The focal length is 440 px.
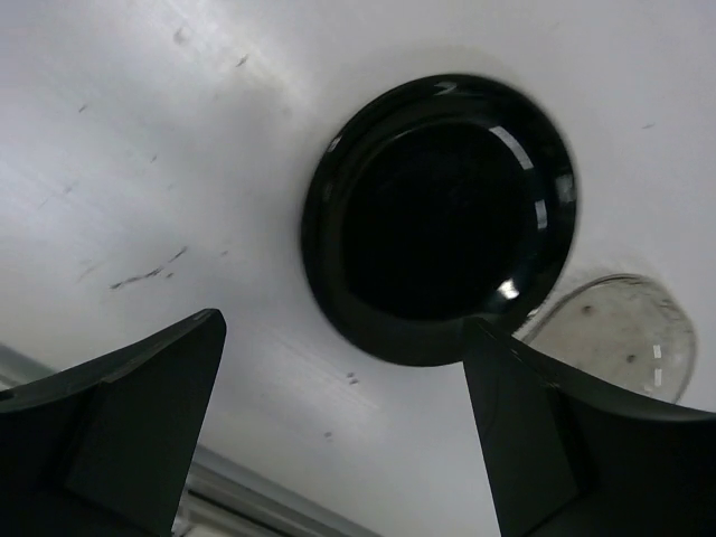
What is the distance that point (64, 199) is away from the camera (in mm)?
188

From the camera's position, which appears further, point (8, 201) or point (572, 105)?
point (572, 105)

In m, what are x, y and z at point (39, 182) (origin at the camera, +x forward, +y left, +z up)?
(0.184, 0.135, 0.038)

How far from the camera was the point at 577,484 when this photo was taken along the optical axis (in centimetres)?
7.0

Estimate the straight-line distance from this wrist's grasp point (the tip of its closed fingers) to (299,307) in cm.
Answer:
8.5

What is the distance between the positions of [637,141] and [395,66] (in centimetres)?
15.0

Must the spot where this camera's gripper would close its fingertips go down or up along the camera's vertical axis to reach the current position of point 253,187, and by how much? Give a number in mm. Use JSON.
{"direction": "up", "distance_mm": 56}

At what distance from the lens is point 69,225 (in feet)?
0.630

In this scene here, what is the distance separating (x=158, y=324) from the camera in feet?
0.709

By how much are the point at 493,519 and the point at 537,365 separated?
0.291m

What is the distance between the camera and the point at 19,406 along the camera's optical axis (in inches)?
2.66

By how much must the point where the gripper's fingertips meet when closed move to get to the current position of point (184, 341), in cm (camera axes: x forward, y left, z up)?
(-3.0, 4.1, -0.2)

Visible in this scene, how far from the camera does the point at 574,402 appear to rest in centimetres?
7.4

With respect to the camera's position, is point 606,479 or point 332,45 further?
point 332,45

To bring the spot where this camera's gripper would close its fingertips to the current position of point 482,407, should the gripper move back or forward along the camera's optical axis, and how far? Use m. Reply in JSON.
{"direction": "back", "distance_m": 0.026}

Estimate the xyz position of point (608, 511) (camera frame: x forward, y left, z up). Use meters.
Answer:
(0.066, -0.038, -0.037)

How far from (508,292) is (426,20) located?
145 millimetres

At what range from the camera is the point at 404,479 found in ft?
0.952

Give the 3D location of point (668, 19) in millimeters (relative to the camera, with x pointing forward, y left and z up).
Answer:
(228, -163, 133)

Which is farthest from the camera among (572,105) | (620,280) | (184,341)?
(620,280)

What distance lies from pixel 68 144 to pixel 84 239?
0.135ft

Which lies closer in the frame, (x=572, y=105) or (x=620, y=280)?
(x=572, y=105)

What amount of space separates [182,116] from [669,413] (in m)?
0.195

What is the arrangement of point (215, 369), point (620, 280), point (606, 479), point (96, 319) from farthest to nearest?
1. point (620, 280)
2. point (96, 319)
3. point (215, 369)
4. point (606, 479)

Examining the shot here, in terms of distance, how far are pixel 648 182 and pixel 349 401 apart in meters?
0.220

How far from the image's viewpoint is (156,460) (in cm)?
10.4

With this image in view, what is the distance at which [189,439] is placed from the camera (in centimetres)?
12.4
